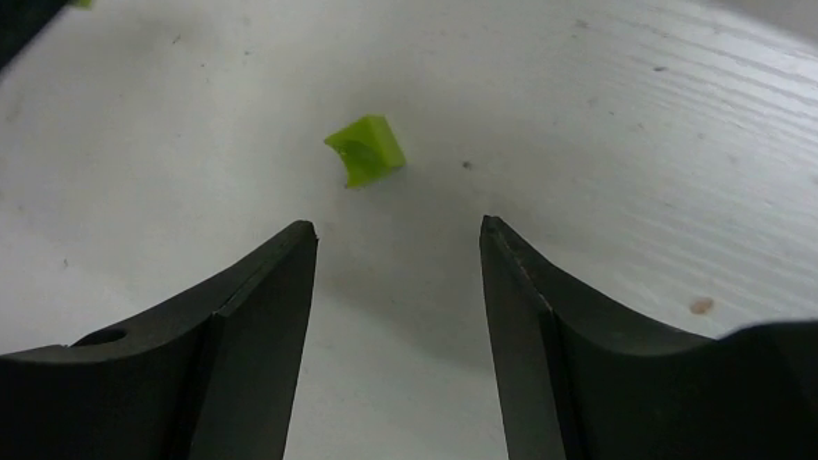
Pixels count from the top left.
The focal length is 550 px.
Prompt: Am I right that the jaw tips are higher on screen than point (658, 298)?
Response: Yes.

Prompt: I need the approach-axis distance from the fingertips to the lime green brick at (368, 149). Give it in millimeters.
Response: 22 millimeters.

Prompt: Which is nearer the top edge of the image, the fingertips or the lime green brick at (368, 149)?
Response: The lime green brick at (368, 149).

